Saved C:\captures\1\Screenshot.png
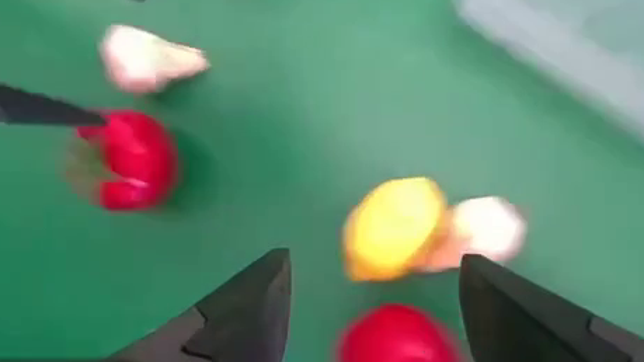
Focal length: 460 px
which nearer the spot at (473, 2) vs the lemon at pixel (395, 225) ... lemon at pixel (395, 225)
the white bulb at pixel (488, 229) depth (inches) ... 9.7
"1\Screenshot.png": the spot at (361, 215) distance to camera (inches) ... 10.3
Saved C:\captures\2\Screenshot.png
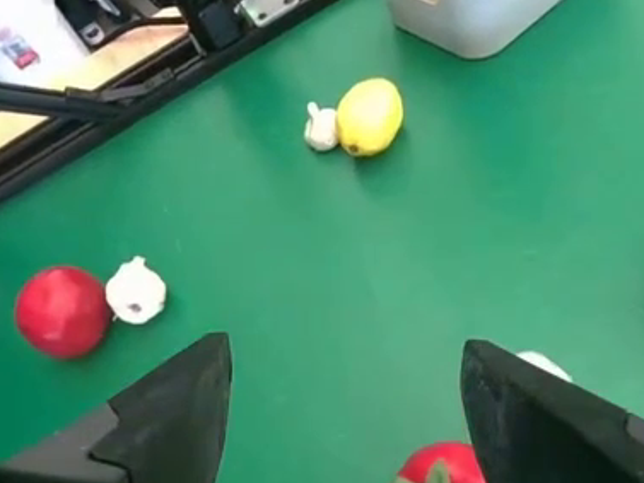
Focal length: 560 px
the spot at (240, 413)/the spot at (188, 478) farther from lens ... spot at (240, 413)
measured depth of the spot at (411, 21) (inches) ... 19.4
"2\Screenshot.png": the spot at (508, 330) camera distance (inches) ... 13.2
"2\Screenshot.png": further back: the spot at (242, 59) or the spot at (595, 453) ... spot at (242, 59)
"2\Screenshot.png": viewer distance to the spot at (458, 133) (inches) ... 16.9
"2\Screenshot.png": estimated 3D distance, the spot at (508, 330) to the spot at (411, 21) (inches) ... 11.6
